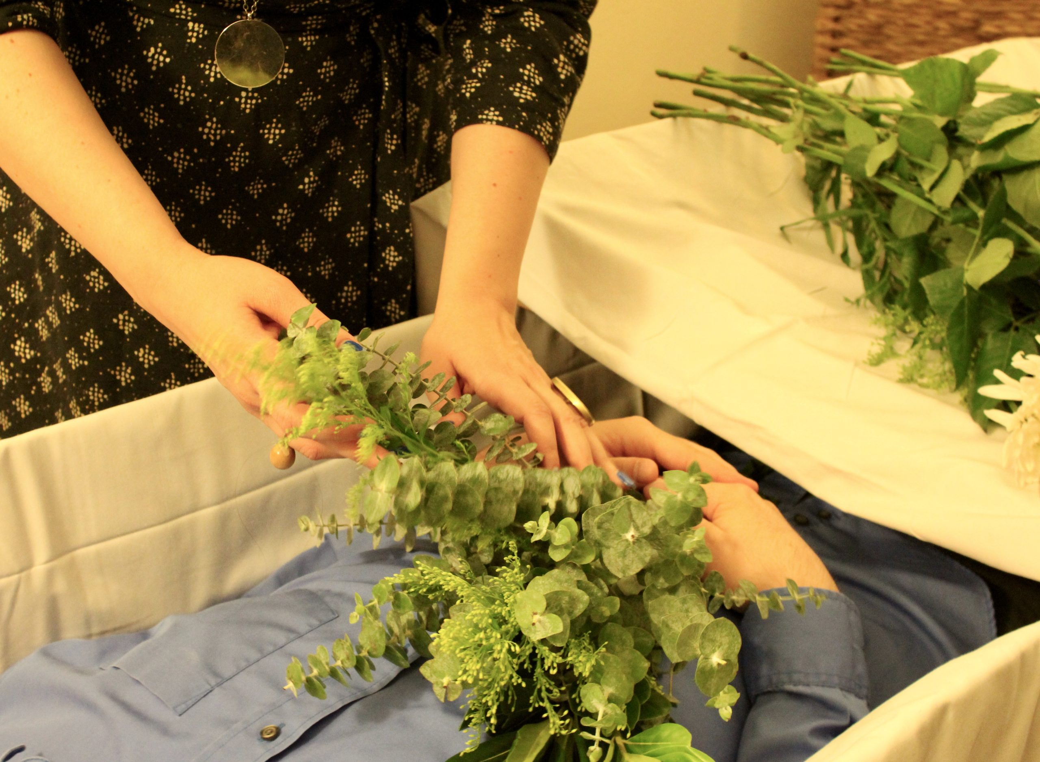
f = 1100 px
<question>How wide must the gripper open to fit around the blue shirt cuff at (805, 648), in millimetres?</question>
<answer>Something like 85 mm.</answer>
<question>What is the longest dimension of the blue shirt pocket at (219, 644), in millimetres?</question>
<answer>My estimate is 141 mm.</answer>
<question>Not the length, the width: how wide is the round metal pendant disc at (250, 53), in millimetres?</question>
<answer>I'd put it at 52 mm.</answer>
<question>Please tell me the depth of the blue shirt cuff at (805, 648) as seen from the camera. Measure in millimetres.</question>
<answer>It's roughly 760 mm from the lens.</answer>
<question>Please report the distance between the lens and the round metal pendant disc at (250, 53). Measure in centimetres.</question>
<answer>About 86.3 cm from the camera.</answer>
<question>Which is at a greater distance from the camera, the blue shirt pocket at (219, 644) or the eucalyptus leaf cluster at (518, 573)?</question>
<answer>The blue shirt pocket is further.</answer>
